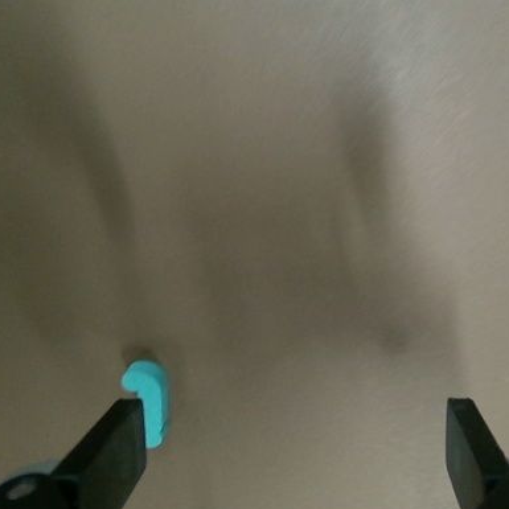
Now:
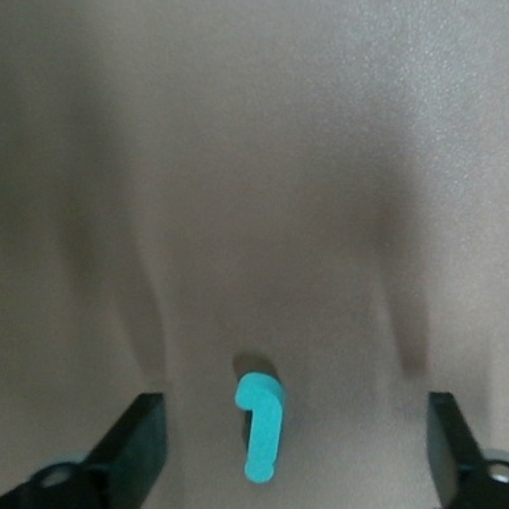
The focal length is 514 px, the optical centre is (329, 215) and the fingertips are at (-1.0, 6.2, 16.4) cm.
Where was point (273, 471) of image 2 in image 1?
[160, 439]
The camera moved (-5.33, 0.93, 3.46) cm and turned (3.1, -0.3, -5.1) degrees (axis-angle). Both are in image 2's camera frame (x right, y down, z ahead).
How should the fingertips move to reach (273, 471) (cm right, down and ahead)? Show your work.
In image 1: (160, 439)
Lens distortion: small
Without the rotation = (160, 439) rotated by (-3.1, 0.3, 5.1) degrees = (138, 456)
Shift in x = 138 - 273 = -135 px
Pixels from centre = 138 - 329 = -191 px
Depth = (focal length * move right - pixels from centre * move ahead) / shift = (514 * (-5.33) - (-191) * 3.46) / (-135) = (-2739.62 - (-660.86)) / (-135) = -2078.76 / (-135) = 15.4 cm
Right of the camera = (x - centre x) * depth / focal length = (273 - 329) * 15.4 / 514 = -1.7 cm
Down from the camera = (y - centre y) * depth / focal length = (471 - 215) * 15.4 / 514 = 7.7 cm
Offset = (right, down, depth) - fingertips = (-1.7, 7.7, 15.4) - (-1.0, 6.2, 16.4) = (-0.7, 1.5, -1.0) cm
Between the fingers? maybe
